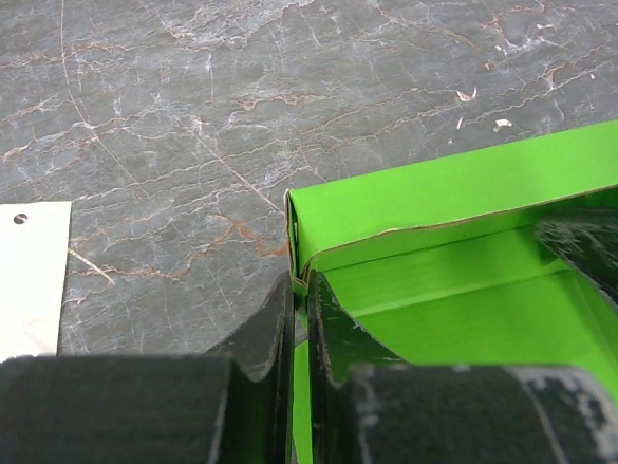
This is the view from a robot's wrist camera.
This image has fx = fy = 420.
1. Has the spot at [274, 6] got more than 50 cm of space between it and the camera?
No
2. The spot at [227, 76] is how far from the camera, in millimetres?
The depth is 228 mm.
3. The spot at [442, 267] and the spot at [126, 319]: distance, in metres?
I get 0.142 m.
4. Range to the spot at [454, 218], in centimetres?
It's 10.8 cm away.
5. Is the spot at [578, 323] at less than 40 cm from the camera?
Yes
